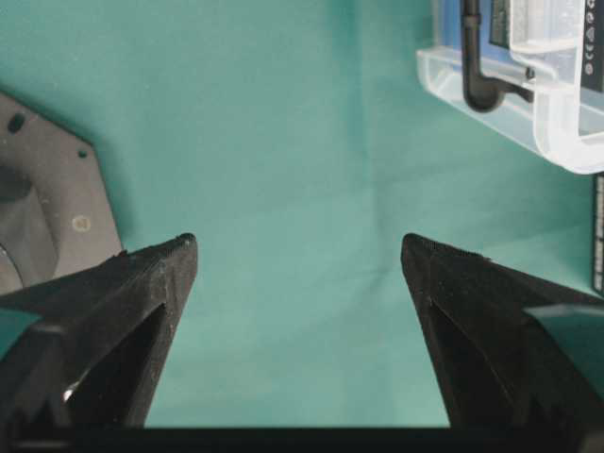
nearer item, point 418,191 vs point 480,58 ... point 480,58
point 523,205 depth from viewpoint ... 0.464 m
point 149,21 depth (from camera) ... 0.357 m
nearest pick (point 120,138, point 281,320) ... point 120,138
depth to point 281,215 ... 0.424 m
